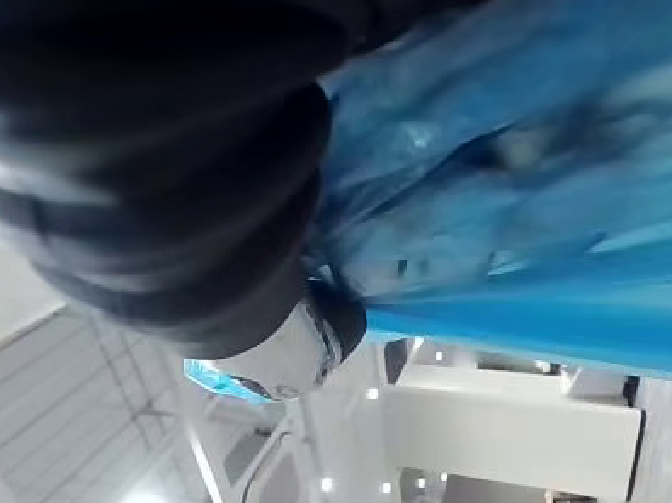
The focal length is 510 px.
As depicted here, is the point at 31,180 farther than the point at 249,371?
No

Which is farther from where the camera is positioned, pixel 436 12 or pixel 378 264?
pixel 378 264

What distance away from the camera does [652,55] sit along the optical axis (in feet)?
0.215

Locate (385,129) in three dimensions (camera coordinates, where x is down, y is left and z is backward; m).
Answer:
(-0.017, -0.007, -0.074)

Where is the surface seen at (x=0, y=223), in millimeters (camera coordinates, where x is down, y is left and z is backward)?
(-2, 32, -53)

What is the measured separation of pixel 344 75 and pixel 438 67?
0.012 m

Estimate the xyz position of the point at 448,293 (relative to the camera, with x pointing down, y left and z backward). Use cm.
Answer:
(0.7, -1.9, -8.7)

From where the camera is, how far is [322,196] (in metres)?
0.081

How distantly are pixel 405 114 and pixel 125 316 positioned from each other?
4.4 centimetres

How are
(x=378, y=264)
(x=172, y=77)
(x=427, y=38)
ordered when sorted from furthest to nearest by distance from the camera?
(x=378, y=264) → (x=427, y=38) → (x=172, y=77)

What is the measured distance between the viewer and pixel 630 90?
0.068m

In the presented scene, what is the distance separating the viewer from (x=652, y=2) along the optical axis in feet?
0.206

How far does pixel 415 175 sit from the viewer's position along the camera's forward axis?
78 mm

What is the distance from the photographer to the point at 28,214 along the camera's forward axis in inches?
2.06

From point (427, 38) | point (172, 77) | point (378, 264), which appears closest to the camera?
point (172, 77)

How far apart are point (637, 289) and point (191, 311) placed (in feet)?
0.221

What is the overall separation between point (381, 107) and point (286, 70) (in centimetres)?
2.4

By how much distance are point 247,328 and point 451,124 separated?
0.040 m

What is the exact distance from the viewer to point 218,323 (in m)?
0.064

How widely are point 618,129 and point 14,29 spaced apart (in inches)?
2.68

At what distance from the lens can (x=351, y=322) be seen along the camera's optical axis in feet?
0.297

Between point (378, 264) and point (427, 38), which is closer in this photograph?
point (427, 38)

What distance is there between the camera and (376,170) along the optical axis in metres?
0.078
